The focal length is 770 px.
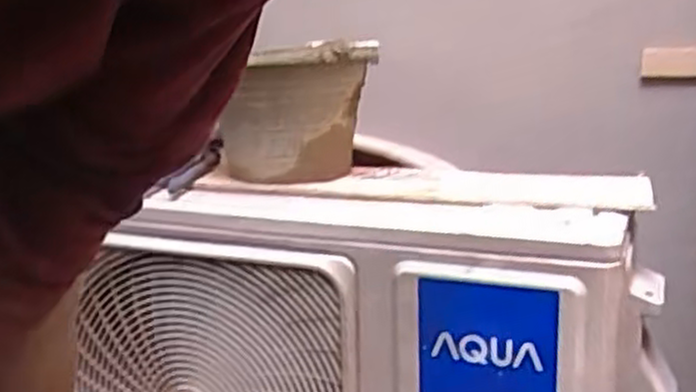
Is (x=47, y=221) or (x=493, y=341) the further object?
(x=493, y=341)

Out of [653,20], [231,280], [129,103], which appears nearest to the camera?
[129,103]

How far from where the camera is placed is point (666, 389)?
0.84m

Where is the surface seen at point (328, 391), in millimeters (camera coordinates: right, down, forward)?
(-23, 226, 890)

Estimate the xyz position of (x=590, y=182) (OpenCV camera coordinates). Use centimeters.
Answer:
(26.8, -1.5, 84.2)

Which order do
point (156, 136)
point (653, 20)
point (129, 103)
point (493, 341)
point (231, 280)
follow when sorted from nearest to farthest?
point (129, 103) → point (156, 136) → point (493, 341) → point (231, 280) → point (653, 20)

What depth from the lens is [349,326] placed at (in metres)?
0.86

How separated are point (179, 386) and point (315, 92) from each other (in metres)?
0.41

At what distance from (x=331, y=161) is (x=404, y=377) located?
29.5 centimetres

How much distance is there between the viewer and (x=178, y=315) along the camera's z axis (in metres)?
0.95

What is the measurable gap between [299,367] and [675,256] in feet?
1.86

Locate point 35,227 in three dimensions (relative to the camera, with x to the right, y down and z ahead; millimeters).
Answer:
(-144, 15, 358)

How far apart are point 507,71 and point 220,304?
556mm

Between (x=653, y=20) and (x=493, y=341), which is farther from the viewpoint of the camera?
(x=653, y=20)

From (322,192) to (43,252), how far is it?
2.010ft

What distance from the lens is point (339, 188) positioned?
965 mm

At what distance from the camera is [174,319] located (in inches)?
37.96

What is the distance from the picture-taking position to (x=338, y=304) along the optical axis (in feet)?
2.81

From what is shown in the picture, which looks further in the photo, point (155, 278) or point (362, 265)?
point (155, 278)

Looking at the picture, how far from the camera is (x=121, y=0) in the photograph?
249 mm

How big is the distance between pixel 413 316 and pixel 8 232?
52.9 centimetres

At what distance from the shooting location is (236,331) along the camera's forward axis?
912 millimetres

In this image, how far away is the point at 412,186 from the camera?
36.64 inches
